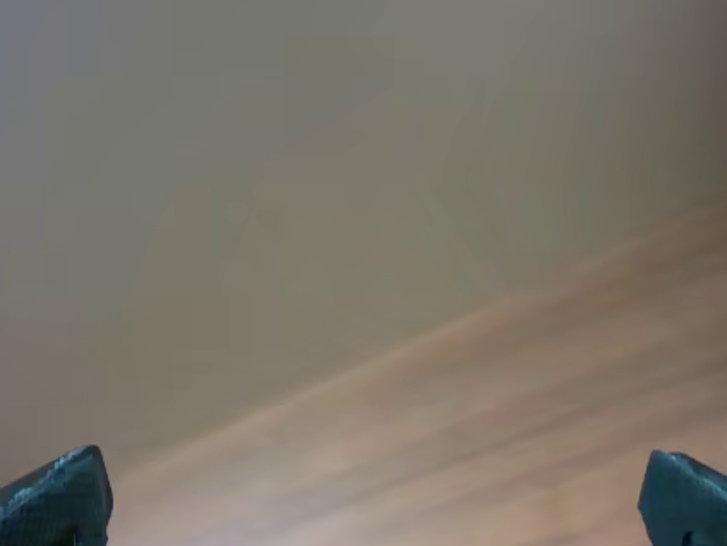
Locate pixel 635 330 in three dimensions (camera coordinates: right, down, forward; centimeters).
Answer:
(24.5, 5.2, 48.7)

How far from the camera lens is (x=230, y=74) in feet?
1.834

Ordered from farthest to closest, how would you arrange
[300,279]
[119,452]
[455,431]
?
[119,452] → [300,279] → [455,431]

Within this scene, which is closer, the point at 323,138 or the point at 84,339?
the point at 323,138

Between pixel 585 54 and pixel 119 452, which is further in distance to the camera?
pixel 119 452

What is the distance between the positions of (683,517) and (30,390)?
2.849 feet

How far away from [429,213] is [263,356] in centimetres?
28.7

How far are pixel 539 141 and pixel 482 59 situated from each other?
0.103 metres

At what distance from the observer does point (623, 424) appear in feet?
1.353

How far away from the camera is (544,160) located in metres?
0.578

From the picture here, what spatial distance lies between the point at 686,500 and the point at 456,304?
59.1 centimetres

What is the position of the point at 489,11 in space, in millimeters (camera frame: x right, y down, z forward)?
(118, -245, 514)

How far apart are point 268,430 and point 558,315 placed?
38.7 centimetres

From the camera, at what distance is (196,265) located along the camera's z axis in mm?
665

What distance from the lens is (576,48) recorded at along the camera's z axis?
0.523 metres

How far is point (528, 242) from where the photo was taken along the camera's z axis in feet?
2.045

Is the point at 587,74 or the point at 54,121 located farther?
the point at 54,121

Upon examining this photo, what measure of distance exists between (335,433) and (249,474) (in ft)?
0.392

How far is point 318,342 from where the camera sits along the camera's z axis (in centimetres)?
70.7

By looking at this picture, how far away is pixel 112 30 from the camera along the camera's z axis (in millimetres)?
548

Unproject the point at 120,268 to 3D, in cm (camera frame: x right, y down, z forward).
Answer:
(-28.8, -0.5, 67.5)

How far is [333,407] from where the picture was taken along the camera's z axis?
667 millimetres

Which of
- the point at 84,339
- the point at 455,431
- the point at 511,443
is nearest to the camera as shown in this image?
the point at 511,443
